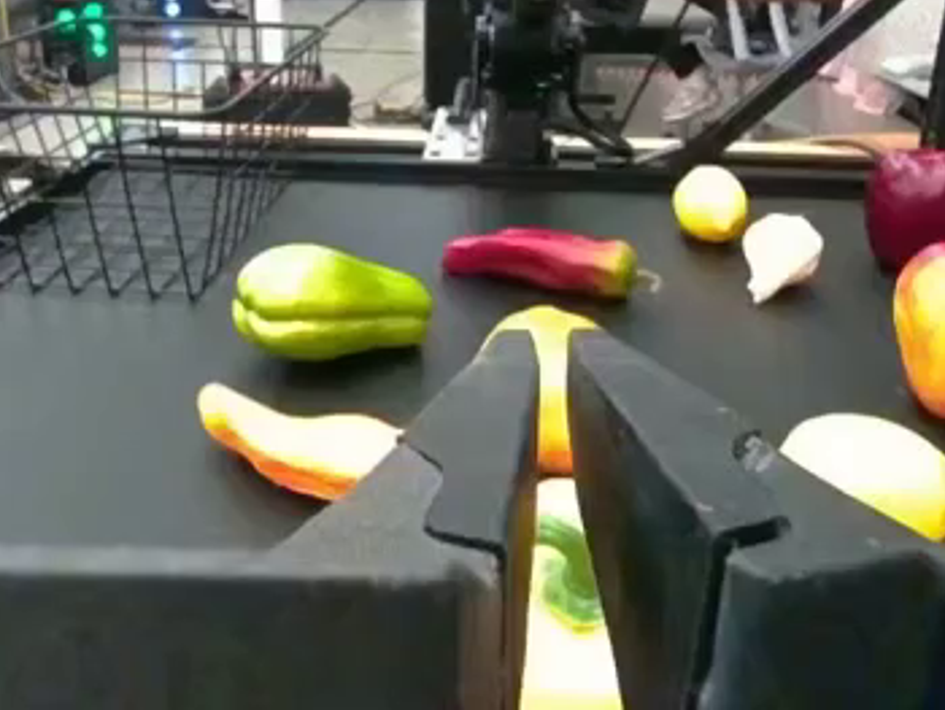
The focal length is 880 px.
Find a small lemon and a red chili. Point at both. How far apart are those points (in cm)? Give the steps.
Small lemon: pixel (714, 209), depth ≈ 62.4 cm
Red chili: pixel (552, 260), depth ≈ 54.4 cm
Offset in the image plane ≈ 12.7 cm
Depth offset = 62.4 - 54.4 = 8.0 cm
Distance = √(offset in the image plane² + depth offset²) = √(12.7² + 8.0²) = 15.0 cm
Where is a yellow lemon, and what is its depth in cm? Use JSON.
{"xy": [857, 452], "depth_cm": 32.3}
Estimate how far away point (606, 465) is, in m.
0.088
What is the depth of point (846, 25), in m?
0.704
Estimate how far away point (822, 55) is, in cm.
71.5
